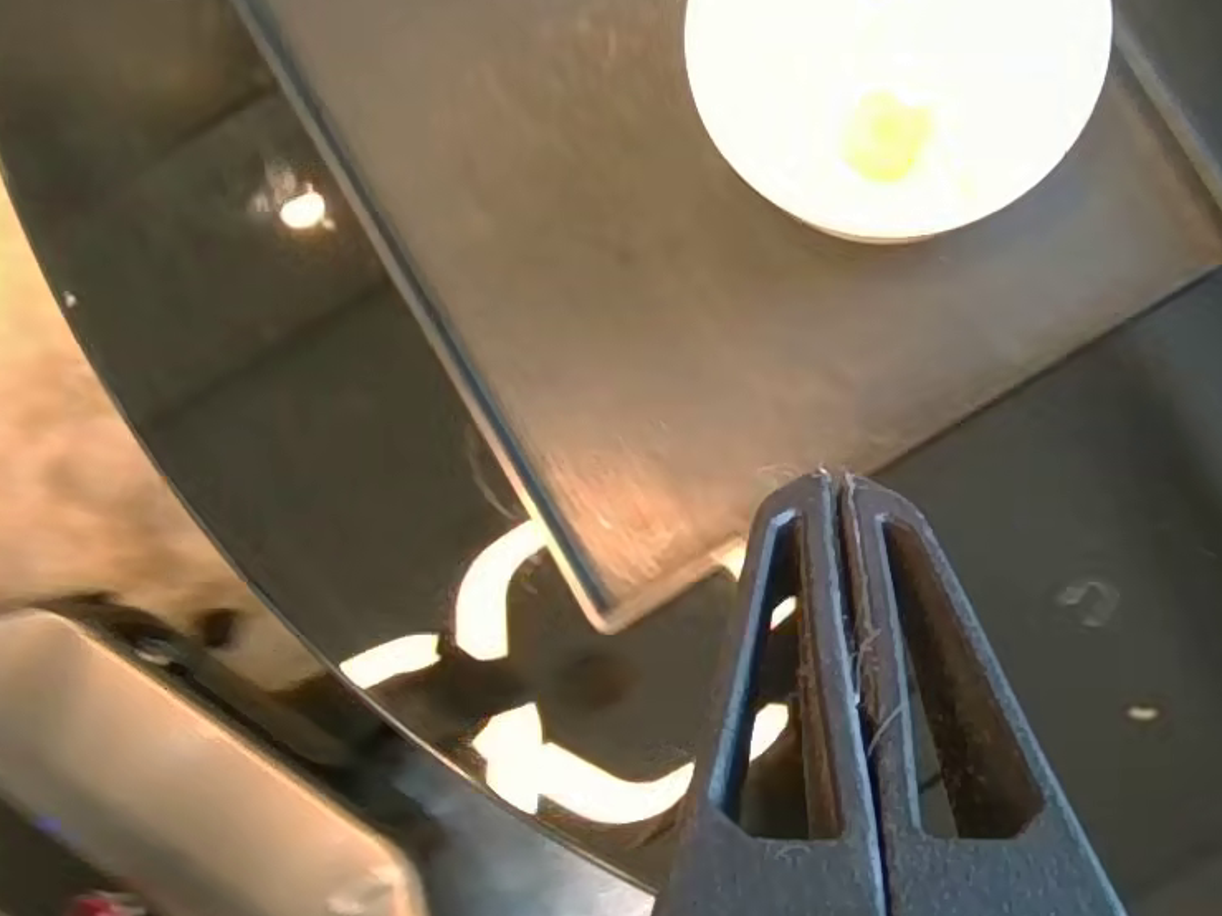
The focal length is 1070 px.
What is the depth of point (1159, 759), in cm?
34.7
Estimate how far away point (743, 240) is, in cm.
35.4
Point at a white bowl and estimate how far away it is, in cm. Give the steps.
Location: (900, 65)
Endpoints: (693, 95), (1098, 95)
Size in the image = 1098 - 693 = 405 px
Actual size ~ 11.9 cm
Distance = focal length * actual size / size in the image = 1070 * 11.9 / 405 = 31.4 cm
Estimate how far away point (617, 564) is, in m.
0.356
